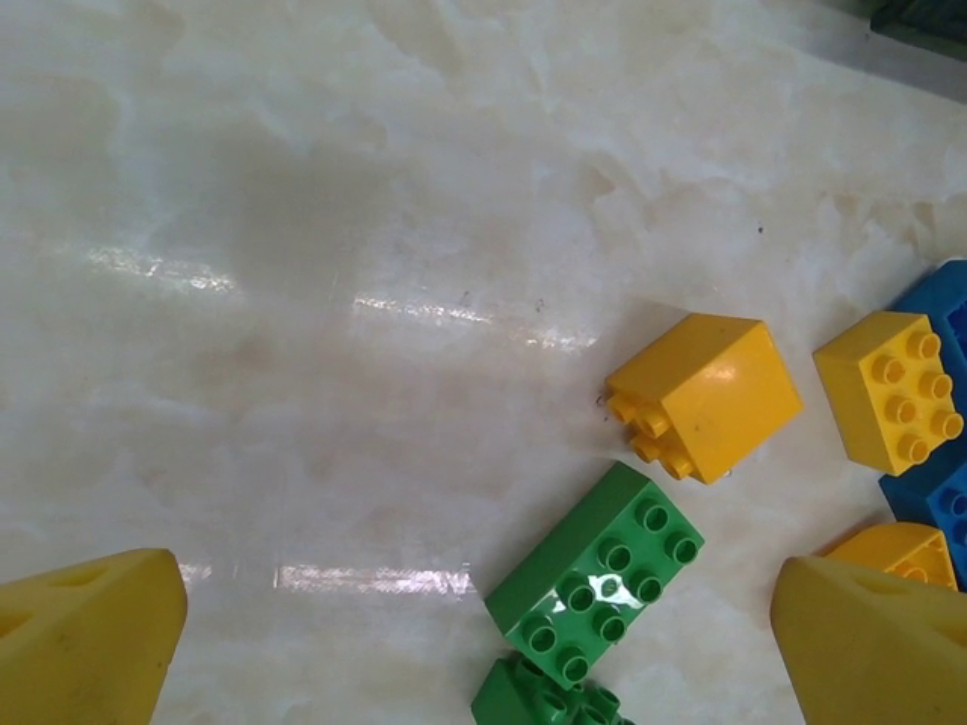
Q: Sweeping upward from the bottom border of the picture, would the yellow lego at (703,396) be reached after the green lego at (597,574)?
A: yes
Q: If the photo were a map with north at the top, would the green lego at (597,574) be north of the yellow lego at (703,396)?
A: no
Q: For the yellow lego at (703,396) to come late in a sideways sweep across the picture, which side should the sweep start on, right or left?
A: left
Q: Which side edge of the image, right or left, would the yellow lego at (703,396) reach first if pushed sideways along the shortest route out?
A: right
